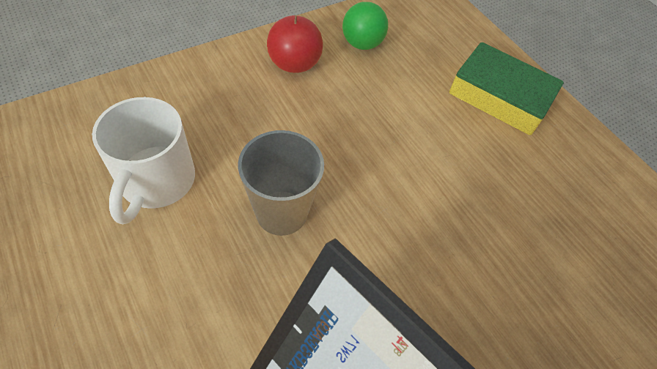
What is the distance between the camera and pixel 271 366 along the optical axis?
0.910 ft

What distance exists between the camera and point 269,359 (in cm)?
27.8

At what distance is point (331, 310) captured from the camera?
0.24 meters

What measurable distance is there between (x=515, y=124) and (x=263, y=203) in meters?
0.32

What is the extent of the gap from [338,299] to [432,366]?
0.05 meters

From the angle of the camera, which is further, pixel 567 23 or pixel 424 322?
pixel 567 23

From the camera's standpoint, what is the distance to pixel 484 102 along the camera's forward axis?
0.55 m

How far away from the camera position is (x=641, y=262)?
46.5 cm

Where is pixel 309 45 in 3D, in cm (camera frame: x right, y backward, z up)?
(-2.2, -52.5, 15.5)

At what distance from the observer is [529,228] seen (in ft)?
1.56

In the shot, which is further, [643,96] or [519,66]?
[643,96]

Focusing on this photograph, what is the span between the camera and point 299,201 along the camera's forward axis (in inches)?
15.15

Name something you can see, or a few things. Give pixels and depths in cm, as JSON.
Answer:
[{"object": "mug", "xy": [139, 140], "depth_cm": 47.2}, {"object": "ball", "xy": [365, 25], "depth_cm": 55.5}, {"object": "sponge", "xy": [506, 88], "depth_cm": 53.3}, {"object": "cup", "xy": [281, 176], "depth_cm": 45.4}]

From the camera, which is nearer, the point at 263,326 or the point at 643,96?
the point at 263,326

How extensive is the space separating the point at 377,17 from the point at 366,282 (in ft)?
1.37

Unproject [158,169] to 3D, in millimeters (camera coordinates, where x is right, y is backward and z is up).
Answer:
(-148, -409, 13)

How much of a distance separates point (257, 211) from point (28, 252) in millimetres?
211

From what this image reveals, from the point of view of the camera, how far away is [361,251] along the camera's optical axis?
1.468ft
